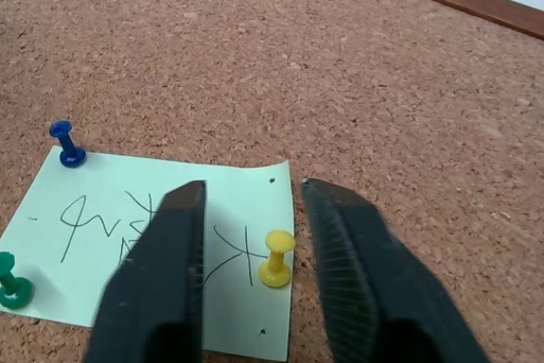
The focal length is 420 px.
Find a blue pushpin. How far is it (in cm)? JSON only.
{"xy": [68, 143], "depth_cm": 12.5}
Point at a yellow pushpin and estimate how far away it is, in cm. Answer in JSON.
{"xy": [277, 256], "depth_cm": 9.8}
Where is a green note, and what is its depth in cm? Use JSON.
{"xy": [102, 256], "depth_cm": 10.9}
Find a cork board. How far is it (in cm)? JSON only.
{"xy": [198, 39], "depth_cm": 17.1}
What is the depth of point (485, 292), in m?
0.100
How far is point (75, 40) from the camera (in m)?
0.173
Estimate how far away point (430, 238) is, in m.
0.110
